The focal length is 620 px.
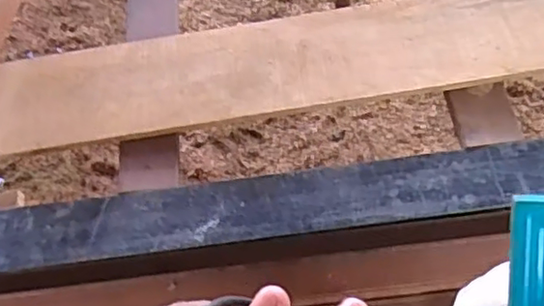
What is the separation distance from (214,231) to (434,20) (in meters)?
0.498

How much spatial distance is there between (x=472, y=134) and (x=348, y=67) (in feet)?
0.706

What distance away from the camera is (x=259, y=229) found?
33.91 inches

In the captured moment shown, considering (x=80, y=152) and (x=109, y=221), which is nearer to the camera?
(x=109, y=221)

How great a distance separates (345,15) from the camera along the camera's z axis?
3.424ft

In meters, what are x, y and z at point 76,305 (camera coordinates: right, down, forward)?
(-0.278, 0.217, 0.907)

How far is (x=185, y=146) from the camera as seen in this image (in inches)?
82.63

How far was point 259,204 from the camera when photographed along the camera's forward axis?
886 mm

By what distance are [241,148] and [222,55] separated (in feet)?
3.484

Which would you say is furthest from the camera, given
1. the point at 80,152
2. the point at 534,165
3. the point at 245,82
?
the point at 80,152

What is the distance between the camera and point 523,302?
0.192m

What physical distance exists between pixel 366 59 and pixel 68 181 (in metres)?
1.351

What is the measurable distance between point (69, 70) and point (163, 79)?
16.7 centimetres

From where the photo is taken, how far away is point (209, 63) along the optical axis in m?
1.005

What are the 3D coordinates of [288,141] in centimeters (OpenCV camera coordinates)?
(5.4, -3.7, 204.6)

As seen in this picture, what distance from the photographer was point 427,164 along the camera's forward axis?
0.888 m

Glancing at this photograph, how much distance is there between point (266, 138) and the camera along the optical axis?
2.063 m

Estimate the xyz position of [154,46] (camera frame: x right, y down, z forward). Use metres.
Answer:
(-0.196, -0.176, 1.043)

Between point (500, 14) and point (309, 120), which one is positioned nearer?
point (500, 14)

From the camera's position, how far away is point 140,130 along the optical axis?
3.136 ft

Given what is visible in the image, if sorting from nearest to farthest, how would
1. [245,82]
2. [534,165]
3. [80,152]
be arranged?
[534,165] < [245,82] < [80,152]

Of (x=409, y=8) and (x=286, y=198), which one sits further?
(x=409, y=8)

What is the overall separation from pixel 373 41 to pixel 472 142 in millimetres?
235
